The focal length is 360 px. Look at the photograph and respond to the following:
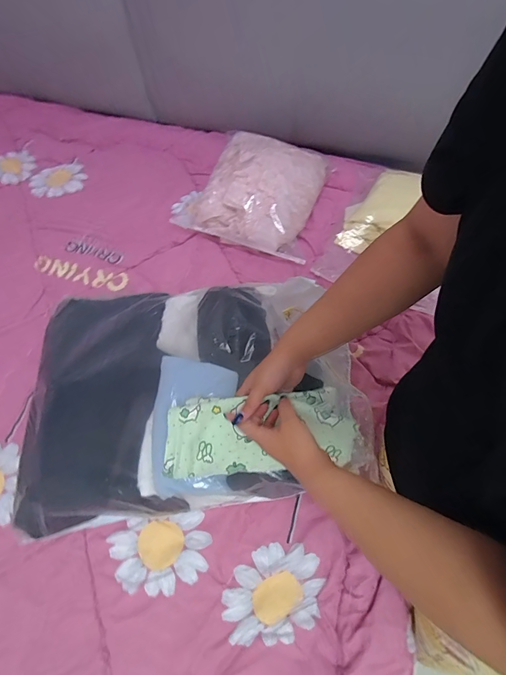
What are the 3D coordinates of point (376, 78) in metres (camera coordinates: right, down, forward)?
(0.351, -0.739, 1.031)

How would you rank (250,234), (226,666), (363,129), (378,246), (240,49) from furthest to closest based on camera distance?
(363,129) > (240,49) > (250,234) > (226,666) > (378,246)

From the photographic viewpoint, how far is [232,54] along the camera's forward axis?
96.2 cm

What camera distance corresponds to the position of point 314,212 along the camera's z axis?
3.005 ft

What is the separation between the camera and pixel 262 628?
576 millimetres

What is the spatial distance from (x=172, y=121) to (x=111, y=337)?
28.76 inches

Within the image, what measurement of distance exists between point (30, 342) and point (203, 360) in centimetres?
46.4

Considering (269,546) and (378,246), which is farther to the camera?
(269,546)

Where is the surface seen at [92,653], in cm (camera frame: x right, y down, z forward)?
(-26.0, 51.3, 57.2)

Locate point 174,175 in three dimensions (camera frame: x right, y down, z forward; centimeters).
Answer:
(-21.9, -45.0, 100.2)

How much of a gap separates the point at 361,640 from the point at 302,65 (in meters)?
1.320

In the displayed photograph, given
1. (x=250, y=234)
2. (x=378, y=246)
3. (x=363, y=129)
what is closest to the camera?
(x=378, y=246)

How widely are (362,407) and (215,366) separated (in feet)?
0.827

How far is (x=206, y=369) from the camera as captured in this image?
24.21 inches

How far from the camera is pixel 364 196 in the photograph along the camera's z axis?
924mm

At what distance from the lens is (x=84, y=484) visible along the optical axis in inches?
23.54

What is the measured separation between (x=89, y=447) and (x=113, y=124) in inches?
37.54

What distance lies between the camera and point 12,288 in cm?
86.0

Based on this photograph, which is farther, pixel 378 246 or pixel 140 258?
pixel 140 258

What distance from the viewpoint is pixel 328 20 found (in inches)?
37.55

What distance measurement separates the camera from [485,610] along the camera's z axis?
0.229m

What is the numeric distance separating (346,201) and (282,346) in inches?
24.99

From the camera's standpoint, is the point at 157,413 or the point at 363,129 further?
the point at 363,129
